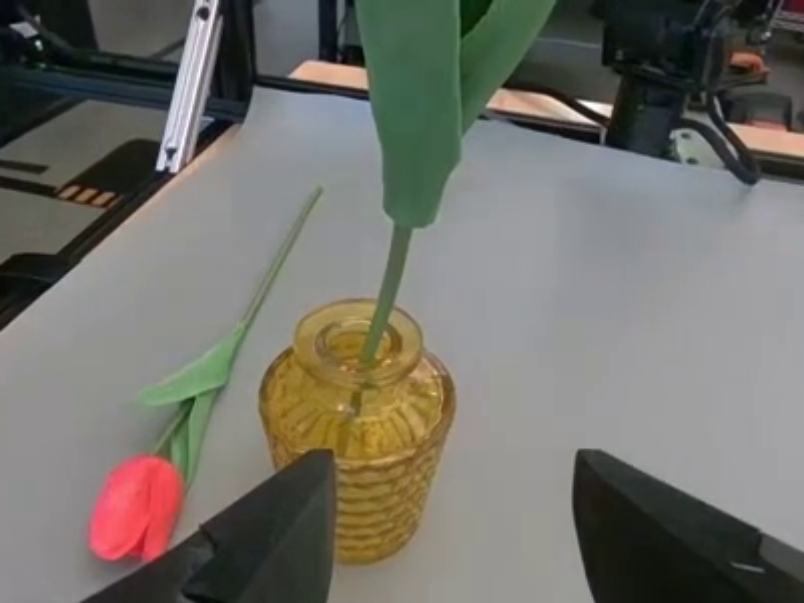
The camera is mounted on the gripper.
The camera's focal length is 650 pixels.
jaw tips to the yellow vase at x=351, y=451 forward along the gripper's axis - 3.8 in
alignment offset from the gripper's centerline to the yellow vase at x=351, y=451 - 1.0 in left, 1.9 in down
